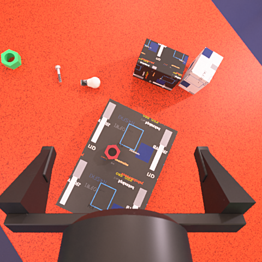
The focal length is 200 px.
### Please tell me the depth of the bulb at pixel (91, 82) as seen from the camera. Use cm.
41.9 centimeters.

### how far away is pixel (110, 79) from the camera in this shot
Use cm.
44.6 centimeters.

### Let me know the depth of the box at pixel (160, 65). Use cm.
39.5 centimeters.

